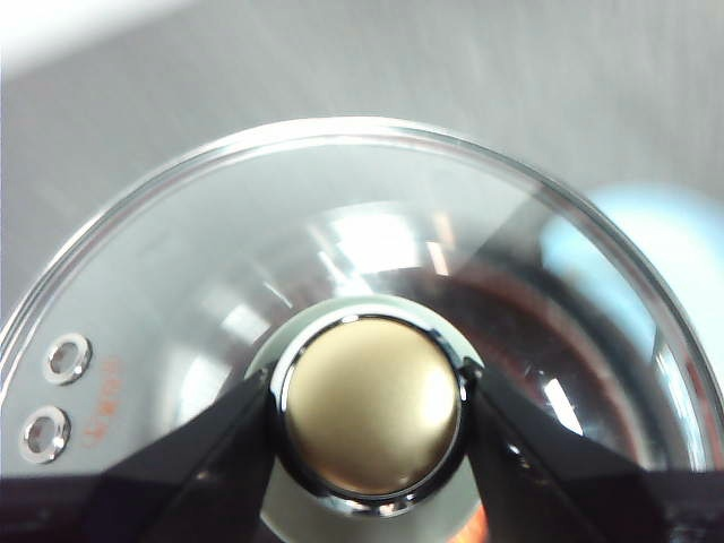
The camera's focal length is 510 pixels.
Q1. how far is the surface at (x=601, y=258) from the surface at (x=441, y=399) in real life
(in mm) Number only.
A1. 90

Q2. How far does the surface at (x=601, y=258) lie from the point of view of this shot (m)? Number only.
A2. 0.166

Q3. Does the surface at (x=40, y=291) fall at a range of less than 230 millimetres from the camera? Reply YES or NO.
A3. YES

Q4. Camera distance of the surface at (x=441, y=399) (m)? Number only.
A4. 0.106

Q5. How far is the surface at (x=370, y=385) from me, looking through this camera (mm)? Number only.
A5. 106

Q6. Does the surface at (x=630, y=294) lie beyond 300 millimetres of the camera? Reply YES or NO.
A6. NO

